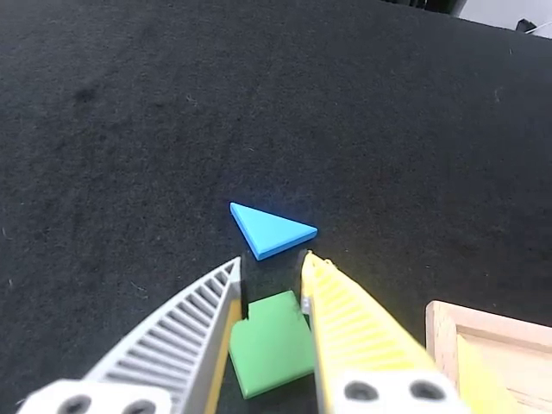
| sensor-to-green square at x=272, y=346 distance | 14 cm |
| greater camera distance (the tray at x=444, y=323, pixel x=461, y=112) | Pixel x=461, y=112 |
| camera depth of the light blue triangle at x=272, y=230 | 17 cm |
